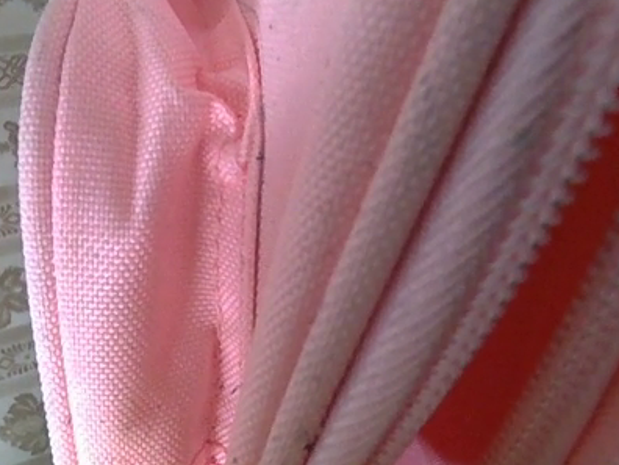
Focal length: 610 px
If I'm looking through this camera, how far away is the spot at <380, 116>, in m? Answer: 0.054 meters
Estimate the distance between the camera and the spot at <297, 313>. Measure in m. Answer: 0.058 meters
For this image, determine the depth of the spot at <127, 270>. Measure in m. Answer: 0.087 meters
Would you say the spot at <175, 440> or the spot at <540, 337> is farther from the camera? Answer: the spot at <175, 440>
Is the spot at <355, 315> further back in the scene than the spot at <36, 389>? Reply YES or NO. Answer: NO
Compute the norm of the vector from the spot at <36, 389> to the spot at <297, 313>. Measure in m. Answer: 0.630 meters
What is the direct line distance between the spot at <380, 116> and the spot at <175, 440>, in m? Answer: 0.064 meters
